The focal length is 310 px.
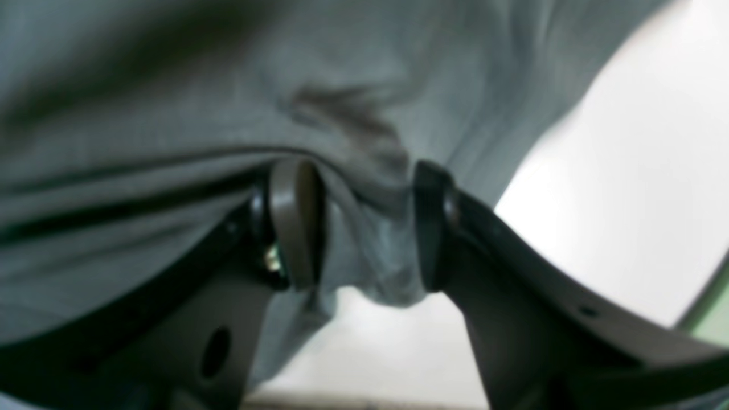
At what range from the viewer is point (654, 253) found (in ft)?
0.540

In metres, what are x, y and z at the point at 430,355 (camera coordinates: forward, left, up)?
(0.158, -0.033, -0.076)

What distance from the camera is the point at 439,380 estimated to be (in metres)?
0.169

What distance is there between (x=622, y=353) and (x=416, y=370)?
0.434 ft

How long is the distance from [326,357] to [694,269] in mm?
208

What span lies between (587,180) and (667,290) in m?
0.092

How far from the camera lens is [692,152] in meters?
0.150

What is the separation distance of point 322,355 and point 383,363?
0.105 ft

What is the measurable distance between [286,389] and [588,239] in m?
0.168

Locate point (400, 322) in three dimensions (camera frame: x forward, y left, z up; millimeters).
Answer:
(142, -16, -53)

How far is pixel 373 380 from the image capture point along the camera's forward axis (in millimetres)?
158

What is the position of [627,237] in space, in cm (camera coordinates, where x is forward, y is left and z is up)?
(15.9, -13.5, -1.6)

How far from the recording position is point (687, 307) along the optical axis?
7.24 inches

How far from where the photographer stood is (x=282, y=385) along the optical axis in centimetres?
14.7

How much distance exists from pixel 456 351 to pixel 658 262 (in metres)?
0.121

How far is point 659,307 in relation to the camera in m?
0.180

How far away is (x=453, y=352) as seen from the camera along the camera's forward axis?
0.159m

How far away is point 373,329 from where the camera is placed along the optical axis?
140mm
